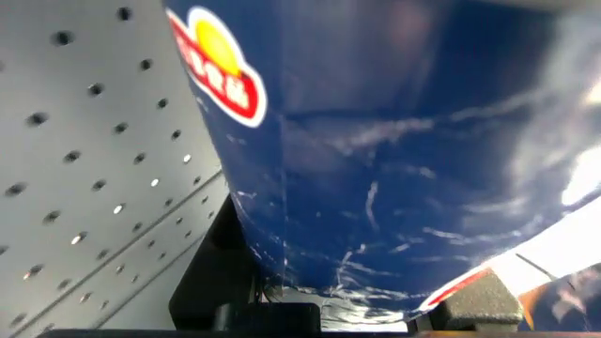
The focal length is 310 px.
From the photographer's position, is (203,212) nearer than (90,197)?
No

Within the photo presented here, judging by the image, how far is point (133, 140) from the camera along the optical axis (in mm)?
157

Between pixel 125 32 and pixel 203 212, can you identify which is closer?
pixel 125 32

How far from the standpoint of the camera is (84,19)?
0.11 m

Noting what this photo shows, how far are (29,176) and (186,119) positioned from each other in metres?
0.08

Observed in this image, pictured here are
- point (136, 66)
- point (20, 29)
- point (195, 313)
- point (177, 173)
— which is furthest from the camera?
point (177, 173)

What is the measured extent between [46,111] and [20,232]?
61 mm

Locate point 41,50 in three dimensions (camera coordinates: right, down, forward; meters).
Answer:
(-0.091, -0.043, 0.107)

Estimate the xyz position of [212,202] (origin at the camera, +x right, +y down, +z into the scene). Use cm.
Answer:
(-7.0, 2.4, 24.7)

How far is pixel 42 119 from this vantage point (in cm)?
11.9

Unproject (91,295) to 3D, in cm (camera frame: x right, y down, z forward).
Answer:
(-13.5, 8.0, 19.7)

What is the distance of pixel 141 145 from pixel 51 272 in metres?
0.08

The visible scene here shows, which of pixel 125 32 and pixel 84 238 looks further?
pixel 84 238

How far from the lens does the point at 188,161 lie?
7.80 inches

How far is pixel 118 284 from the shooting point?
0.697 feet

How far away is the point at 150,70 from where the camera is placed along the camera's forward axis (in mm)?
143

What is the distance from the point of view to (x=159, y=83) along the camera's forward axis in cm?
15.0

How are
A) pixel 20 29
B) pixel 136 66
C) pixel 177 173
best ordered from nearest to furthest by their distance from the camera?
pixel 20 29, pixel 136 66, pixel 177 173

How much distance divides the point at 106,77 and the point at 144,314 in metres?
0.18

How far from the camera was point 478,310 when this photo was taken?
7.2 cm

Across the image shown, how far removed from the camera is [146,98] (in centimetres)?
14.9

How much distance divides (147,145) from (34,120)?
53 mm

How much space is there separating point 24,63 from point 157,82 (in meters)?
0.05
